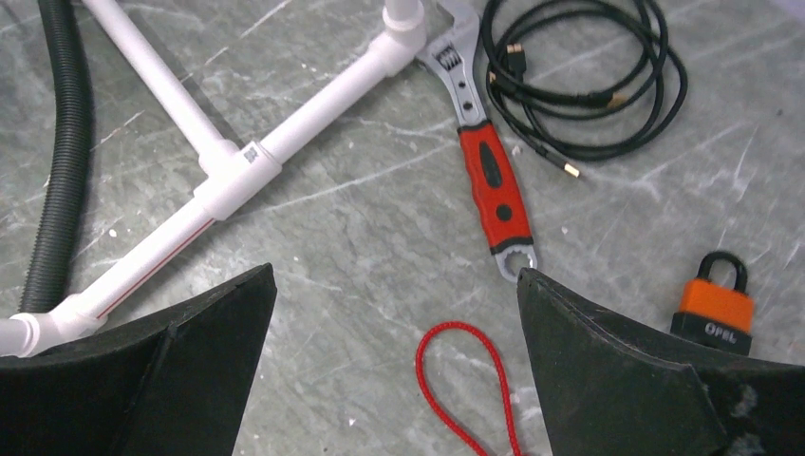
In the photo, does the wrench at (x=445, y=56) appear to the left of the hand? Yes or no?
no
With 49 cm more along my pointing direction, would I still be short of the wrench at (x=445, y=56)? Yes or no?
no
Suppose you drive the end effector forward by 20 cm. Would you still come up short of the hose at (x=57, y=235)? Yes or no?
no
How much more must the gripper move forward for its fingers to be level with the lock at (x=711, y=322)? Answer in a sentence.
Along the gripper's pointing direction, the lock at (x=711, y=322) lies ahead of the fingertips by 5.0 cm.
